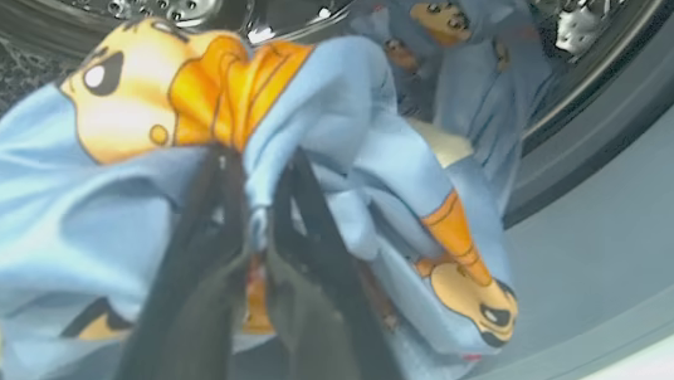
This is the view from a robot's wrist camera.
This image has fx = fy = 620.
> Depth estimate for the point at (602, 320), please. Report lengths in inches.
approximately 8.1 inches
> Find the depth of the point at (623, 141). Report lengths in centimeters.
approximately 21.2 centimeters
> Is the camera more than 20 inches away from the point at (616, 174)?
nope
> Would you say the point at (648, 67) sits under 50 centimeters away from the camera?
yep
